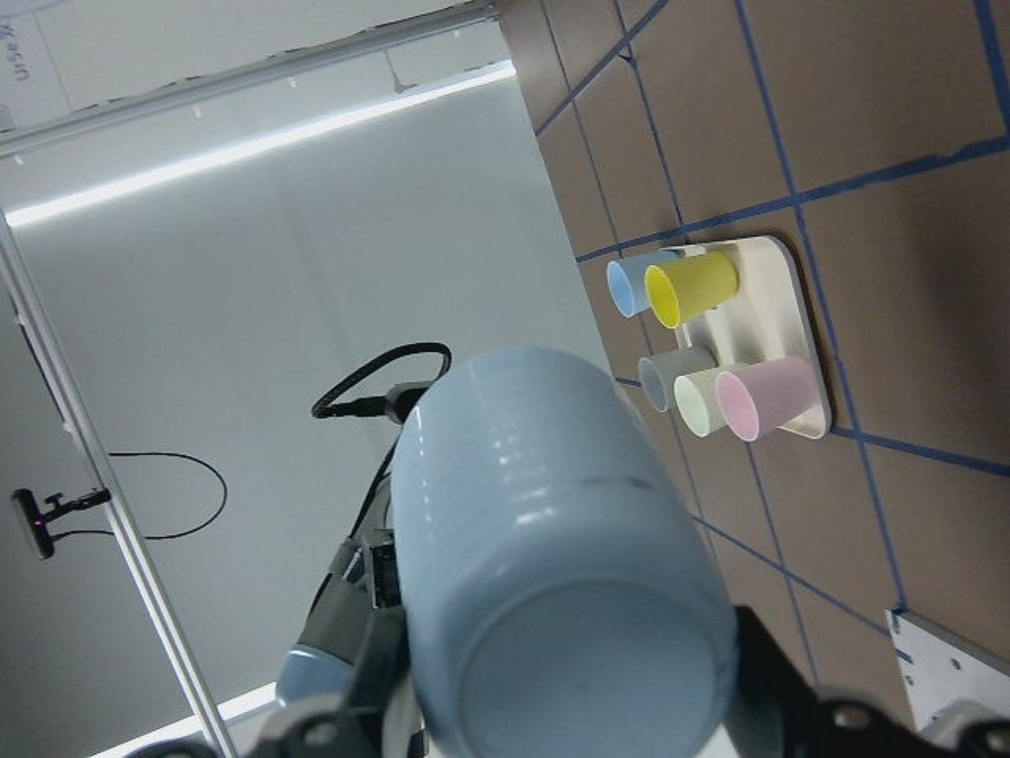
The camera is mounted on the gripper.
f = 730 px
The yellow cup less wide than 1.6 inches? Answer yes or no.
No
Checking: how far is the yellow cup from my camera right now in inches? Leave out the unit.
32.8
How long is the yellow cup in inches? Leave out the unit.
4.1
